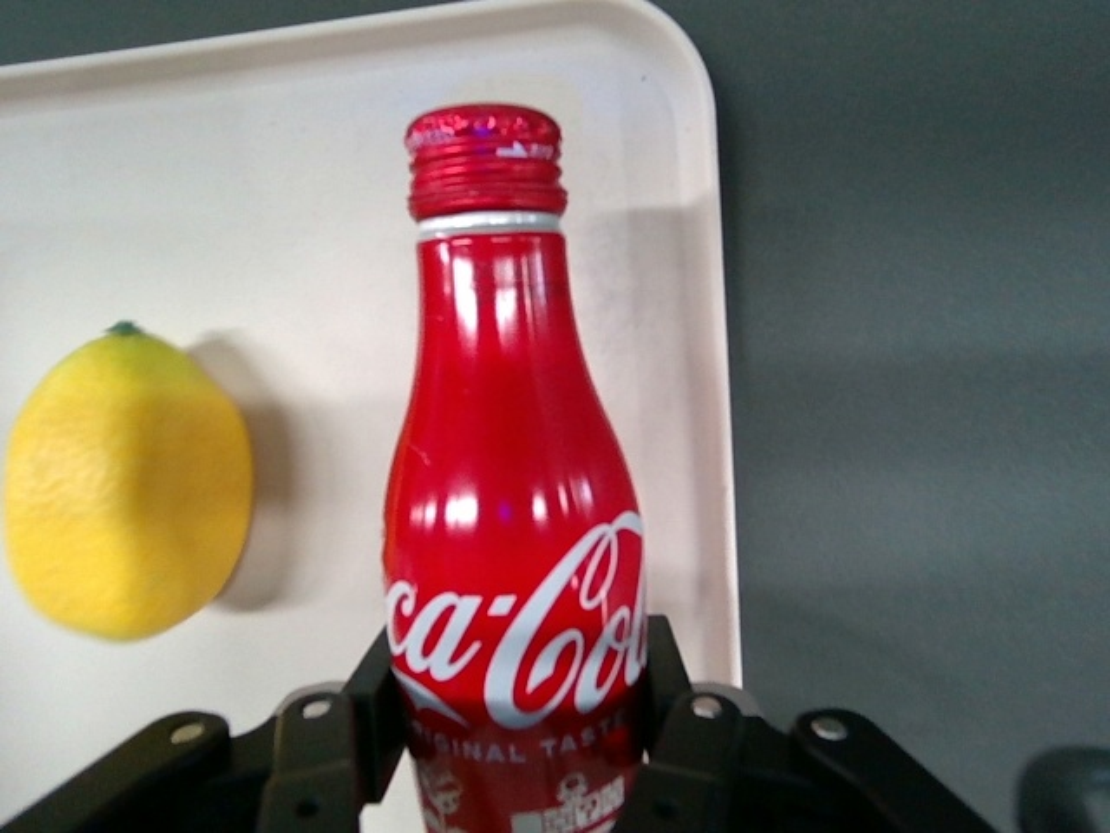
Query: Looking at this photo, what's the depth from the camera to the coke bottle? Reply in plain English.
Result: The coke bottle sits about 4.0in away.
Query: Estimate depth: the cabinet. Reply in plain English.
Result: There isn't a cabinet in this view.
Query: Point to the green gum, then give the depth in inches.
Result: I'd need a view that shows the green gum, and this one doesn't.
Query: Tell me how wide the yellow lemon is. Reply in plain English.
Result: About 2.6in across.
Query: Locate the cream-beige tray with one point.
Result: (x=261, y=209)
